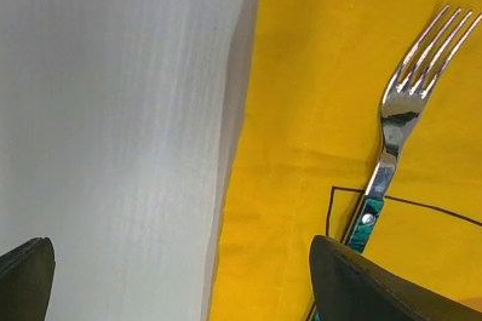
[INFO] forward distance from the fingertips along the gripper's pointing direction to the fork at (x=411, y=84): 11.5 cm
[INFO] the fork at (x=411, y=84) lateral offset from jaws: right by 11.8 cm
